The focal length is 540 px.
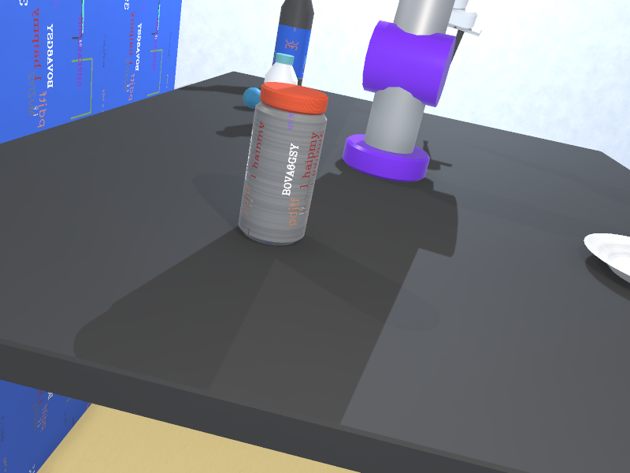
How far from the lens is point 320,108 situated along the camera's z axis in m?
0.46

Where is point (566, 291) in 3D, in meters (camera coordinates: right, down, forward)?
(0.246, 0.053, 0.531)

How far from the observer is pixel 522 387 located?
1.204 ft

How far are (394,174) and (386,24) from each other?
0.20 metres

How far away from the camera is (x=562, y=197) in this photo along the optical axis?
877mm

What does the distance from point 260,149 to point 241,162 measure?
10.08 inches

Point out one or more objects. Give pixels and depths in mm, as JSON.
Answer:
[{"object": "ball", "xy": [251, 97], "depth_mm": 1028}, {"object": "jar", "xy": [283, 162], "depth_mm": 461}]

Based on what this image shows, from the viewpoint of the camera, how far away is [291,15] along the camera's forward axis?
3.943 feet

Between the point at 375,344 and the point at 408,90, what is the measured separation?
0.47 meters

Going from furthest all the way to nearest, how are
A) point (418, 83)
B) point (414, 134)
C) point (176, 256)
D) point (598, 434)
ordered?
point (414, 134)
point (418, 83)
point (176, 256)
point (598, 434)

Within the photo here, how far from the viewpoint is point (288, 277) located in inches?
17.57

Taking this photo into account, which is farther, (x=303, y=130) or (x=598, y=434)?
(x=303, y=130)

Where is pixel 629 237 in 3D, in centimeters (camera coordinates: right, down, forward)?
(39.1, 0.1, 67.6)

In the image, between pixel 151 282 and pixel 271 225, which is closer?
pixel 151 282

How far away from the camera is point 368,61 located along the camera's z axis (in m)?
0.74

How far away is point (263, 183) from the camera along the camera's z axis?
0.47 meters

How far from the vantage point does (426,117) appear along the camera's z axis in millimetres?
1378

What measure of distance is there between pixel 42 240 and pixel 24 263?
0.04m
